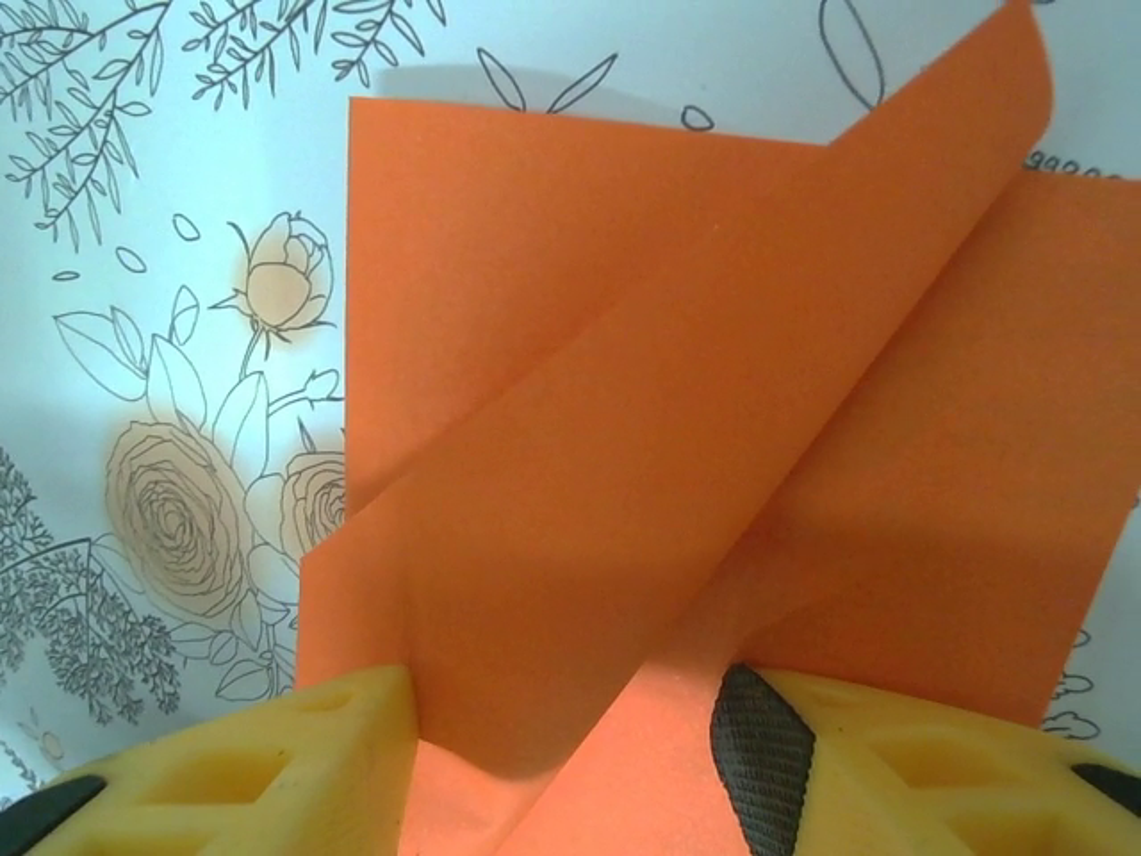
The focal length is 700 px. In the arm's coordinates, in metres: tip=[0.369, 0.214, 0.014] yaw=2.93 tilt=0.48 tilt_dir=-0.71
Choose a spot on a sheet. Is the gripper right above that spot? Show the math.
Sheet: at (714, 502)
Spot straight below the gripper: (584, 692)
Gap right in the image: about 0.017 m
Gap up in the image: about 0.030 m
Image right, in the arm's axes = (cos(yaw), sin(yaw)) = (cos(2.93), sin(2.93)) = (-0.978, 0.210)
Image up, in the arm's axes = (-sin(yaw), cos(yaw)) = (-0.210, -0.978)
Move = gap right * image right + gap up * image up = 0.017 * (-0.978, 0.210) + 0.030 * (-0.210, -0.978) = (-0.023, -0.026) m
Target = tip + move = (0.369, 0.214) + (-0.023, -0.026) = (0.346, 0.188) m
Length of the move = sqrt((-0.023)^2 + (-0.026)^2) = 0.035 m
Lined up (within 0.02 m)? 0.035 >= 0.02, so no
